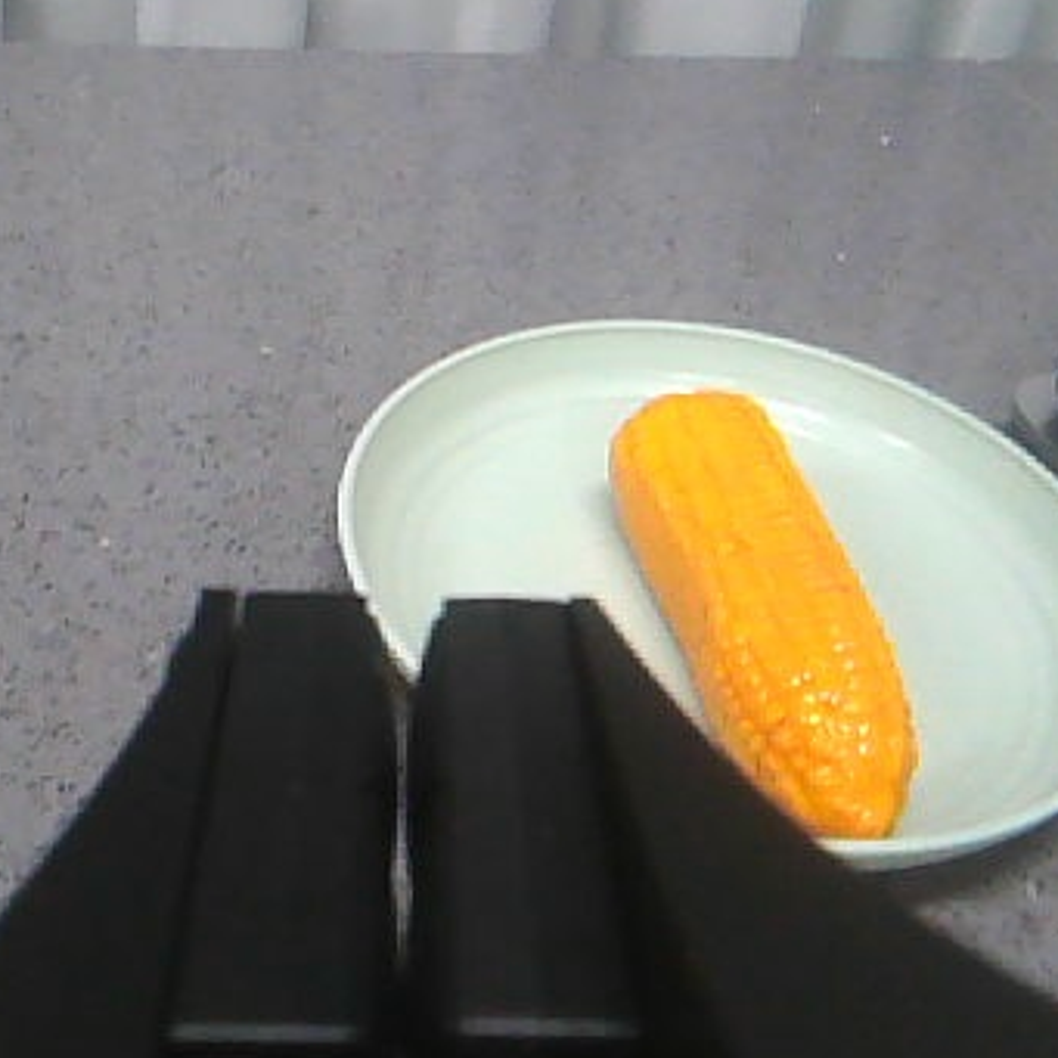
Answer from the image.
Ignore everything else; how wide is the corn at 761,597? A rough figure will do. 4 cm
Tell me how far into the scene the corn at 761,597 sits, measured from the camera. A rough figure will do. 34 cm
